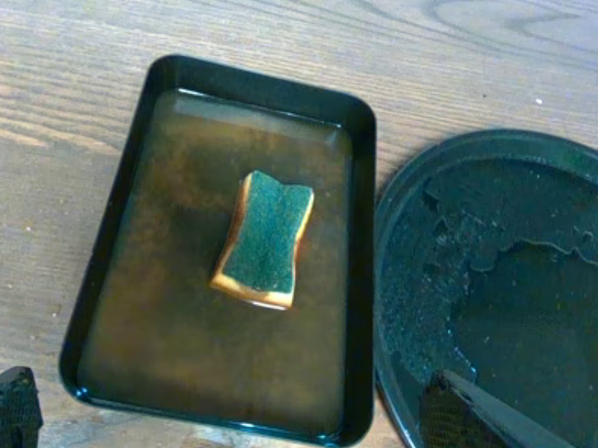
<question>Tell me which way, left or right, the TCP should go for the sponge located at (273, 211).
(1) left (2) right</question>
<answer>2</answer>
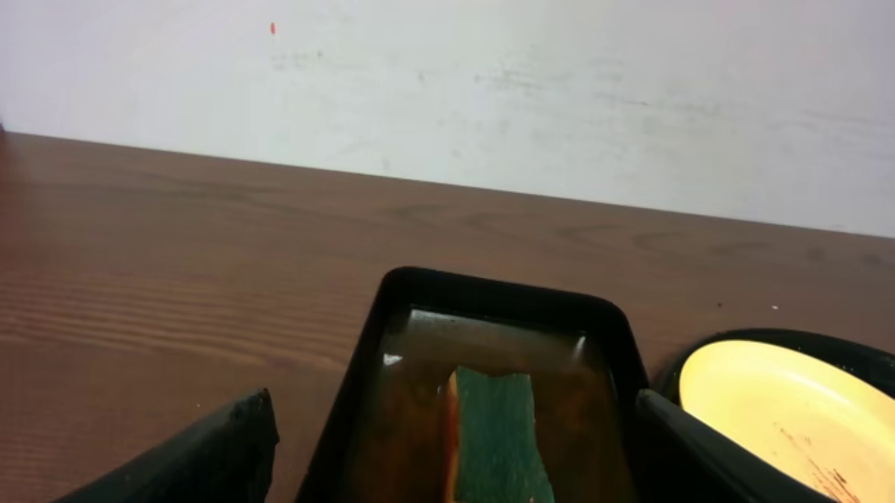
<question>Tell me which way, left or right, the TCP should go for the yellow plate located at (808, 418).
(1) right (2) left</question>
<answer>1</answer>
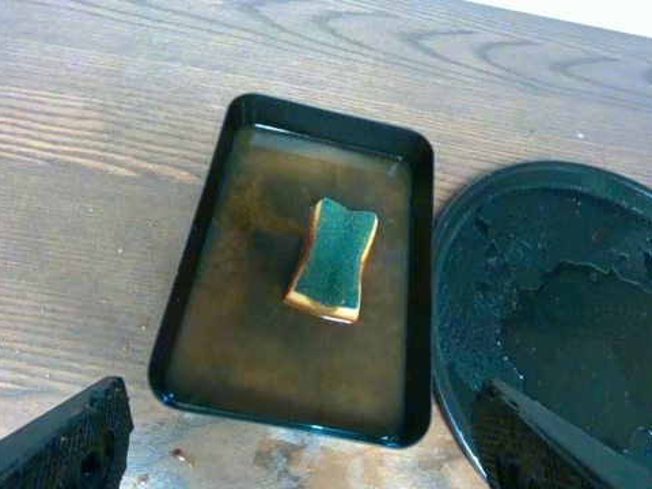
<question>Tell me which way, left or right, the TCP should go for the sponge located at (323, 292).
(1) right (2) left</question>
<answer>1</answer>
